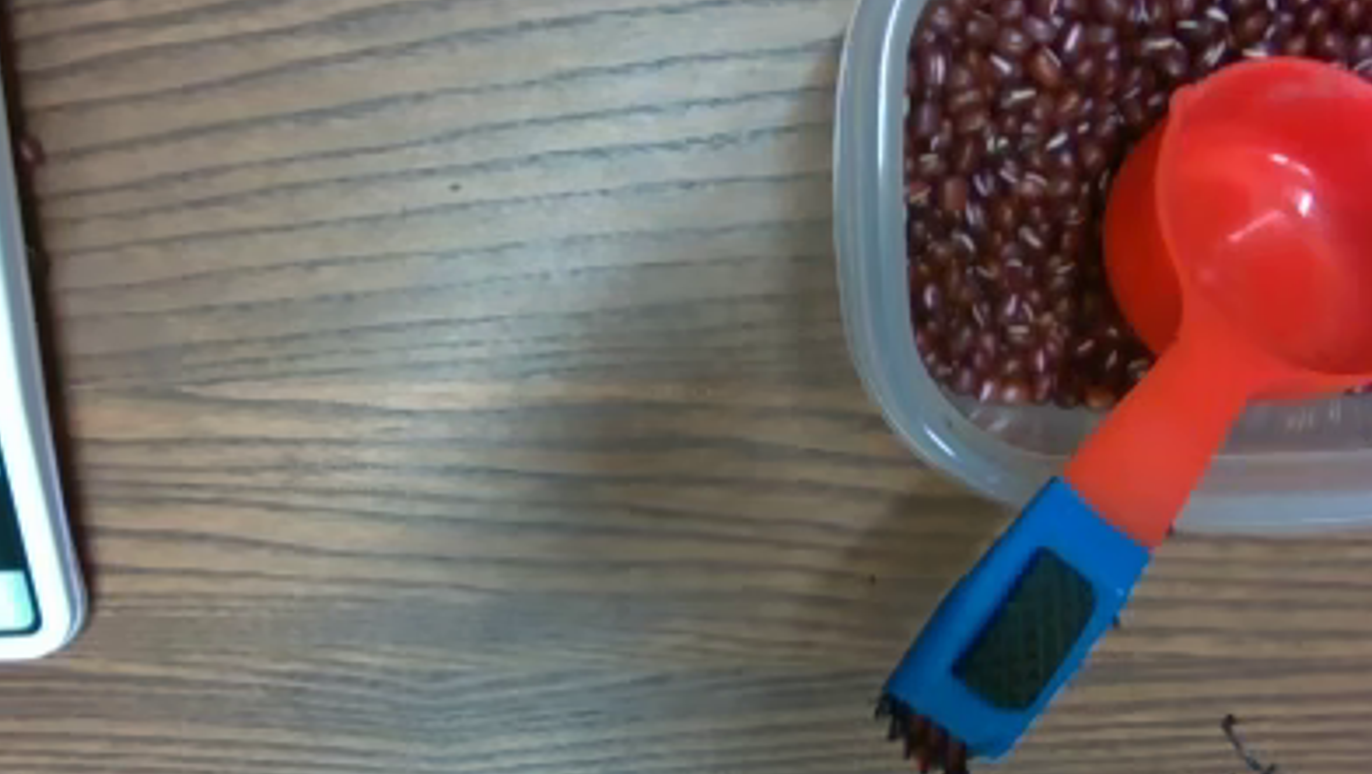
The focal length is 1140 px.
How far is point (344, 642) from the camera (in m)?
0.28
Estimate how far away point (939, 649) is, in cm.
18.3
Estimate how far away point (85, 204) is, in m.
0.27
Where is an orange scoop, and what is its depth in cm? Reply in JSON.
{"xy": [1286, 215], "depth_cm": 22.3}
